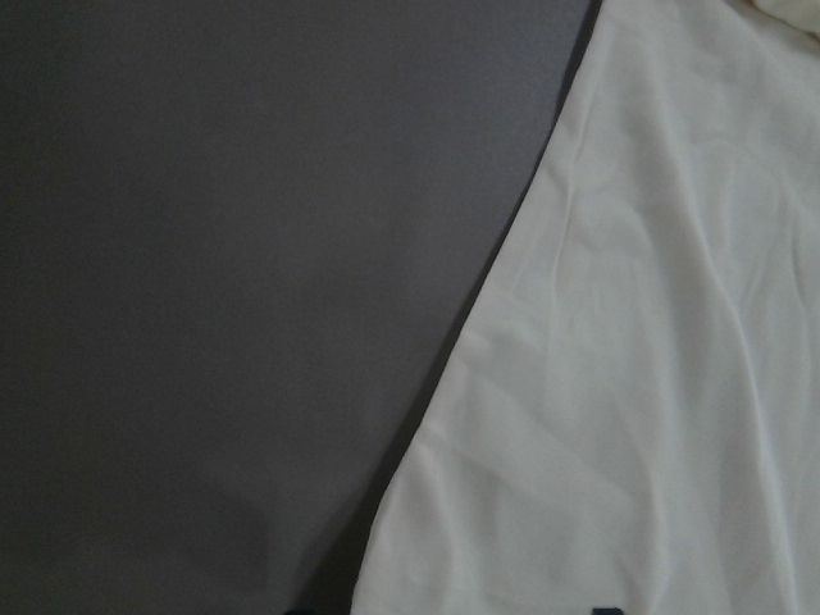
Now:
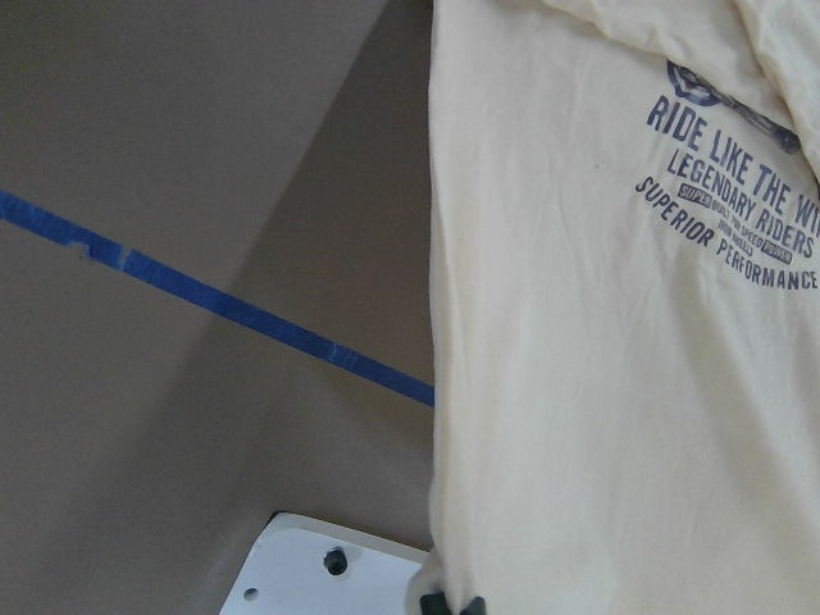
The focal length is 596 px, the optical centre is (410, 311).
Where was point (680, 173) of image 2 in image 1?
out of view
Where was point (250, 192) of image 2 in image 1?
out of view
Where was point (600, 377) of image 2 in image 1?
out of view
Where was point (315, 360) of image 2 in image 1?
out of view
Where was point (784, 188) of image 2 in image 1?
out of view
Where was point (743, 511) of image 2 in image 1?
out of view
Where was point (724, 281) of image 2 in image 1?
out of view
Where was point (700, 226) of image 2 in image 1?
out of view
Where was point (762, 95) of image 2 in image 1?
out of view
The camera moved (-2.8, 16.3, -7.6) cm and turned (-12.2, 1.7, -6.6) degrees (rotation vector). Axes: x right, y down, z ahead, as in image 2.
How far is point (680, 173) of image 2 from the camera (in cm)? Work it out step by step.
Same point in image 1: out of view, so can't triangulate
Depth ≈ 30.5 cm
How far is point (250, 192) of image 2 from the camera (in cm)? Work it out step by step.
Same point in image 1: out of view, so can't triangulate
Depth ≈ 25.8 cm
